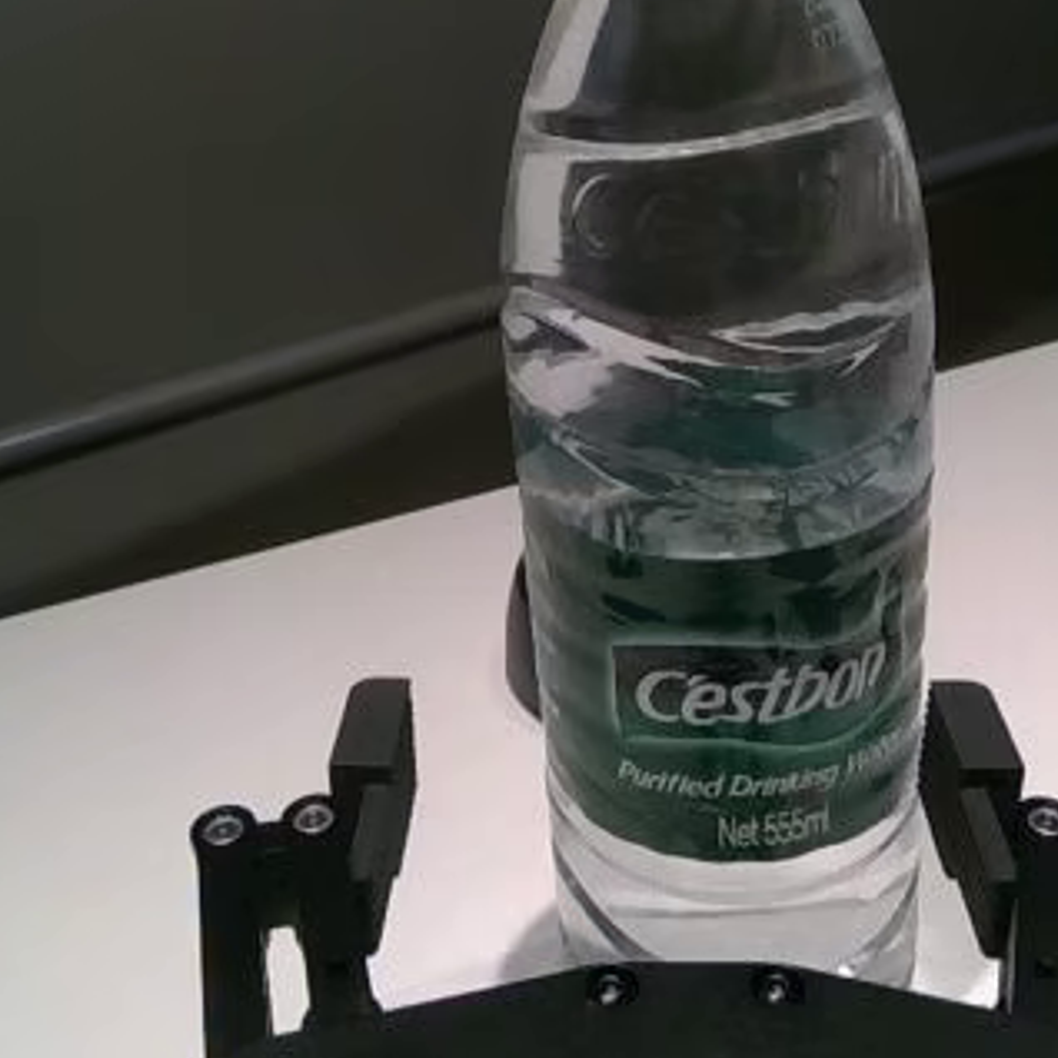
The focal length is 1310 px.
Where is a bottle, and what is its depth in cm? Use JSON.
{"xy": [713, 251], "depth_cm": 16.0}
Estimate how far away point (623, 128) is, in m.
0.161
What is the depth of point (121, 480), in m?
0.776
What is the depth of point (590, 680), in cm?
17.9
